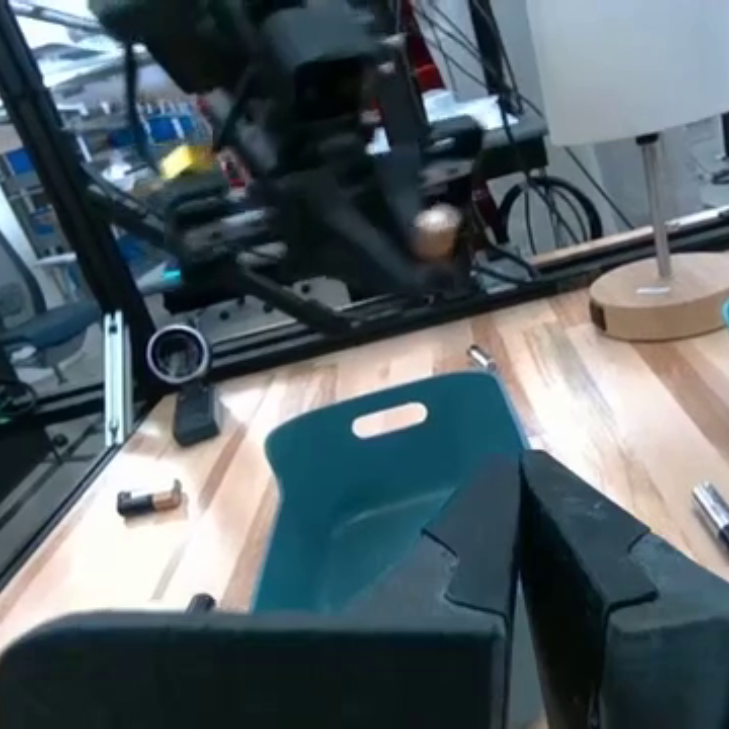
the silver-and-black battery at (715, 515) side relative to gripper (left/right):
Right
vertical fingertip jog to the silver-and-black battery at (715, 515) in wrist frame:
132 mm down
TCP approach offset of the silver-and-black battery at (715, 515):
191 mm
